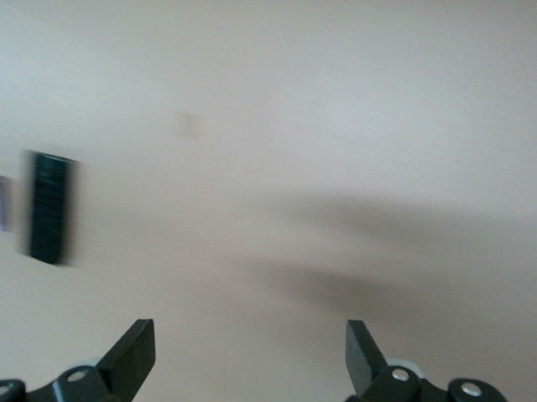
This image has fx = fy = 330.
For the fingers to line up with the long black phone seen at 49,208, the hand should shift 0.310m to the left.
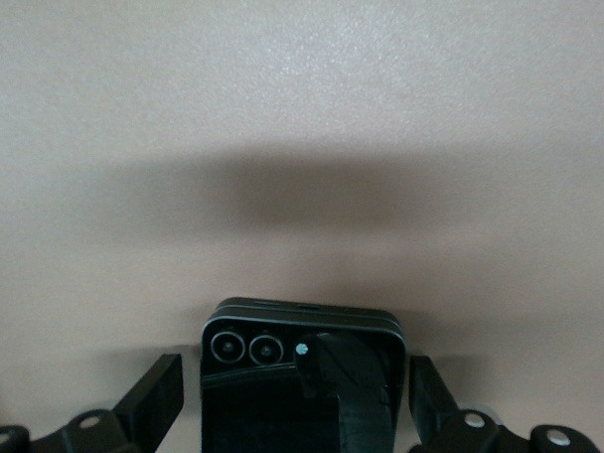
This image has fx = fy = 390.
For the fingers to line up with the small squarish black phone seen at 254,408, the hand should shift 0.013m to the left.
